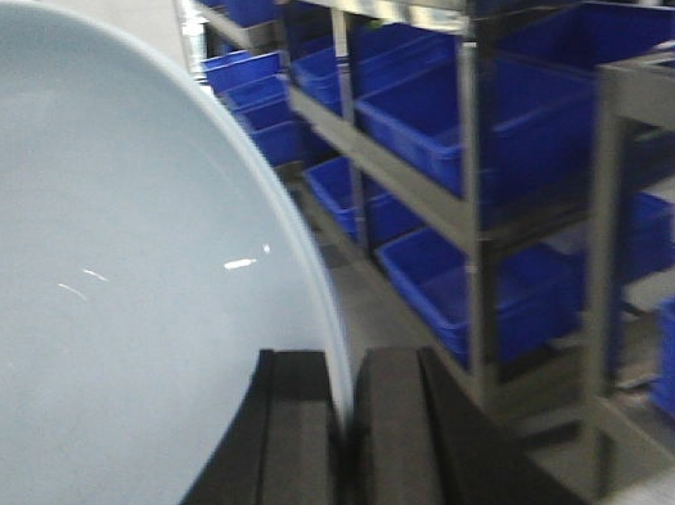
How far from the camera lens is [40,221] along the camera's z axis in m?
0.154

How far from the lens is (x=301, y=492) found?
0.265ft

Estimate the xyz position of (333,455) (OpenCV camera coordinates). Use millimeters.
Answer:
(-1, 28, 90)

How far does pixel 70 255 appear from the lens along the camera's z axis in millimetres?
154

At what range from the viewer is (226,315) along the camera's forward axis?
146mm

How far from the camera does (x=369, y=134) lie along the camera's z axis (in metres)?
1.776

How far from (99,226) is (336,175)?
2.338 metres

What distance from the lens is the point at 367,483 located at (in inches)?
3.36

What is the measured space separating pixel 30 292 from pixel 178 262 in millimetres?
38

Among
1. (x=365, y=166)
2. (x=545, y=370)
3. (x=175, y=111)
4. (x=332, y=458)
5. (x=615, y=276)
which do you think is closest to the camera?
(x=332, y=458)

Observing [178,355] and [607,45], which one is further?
[607,45]

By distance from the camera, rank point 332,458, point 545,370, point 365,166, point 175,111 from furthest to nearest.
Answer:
point 365,166, point 545,370, point 175,111, point 332,458

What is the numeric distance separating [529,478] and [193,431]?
94 mm

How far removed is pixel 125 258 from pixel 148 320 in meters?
0.016

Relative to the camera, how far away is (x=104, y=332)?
0.154m

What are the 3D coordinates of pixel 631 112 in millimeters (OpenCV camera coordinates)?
(359, -172, 775)

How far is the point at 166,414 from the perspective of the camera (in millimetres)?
153

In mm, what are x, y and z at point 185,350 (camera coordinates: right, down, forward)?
(-35, 23, 150)

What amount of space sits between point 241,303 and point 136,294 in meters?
0.027

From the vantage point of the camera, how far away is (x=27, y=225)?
6.08 inches

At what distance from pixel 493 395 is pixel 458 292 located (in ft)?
1.275

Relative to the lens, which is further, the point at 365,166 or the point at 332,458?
the point at 365,166

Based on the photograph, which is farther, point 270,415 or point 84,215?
point 84,215
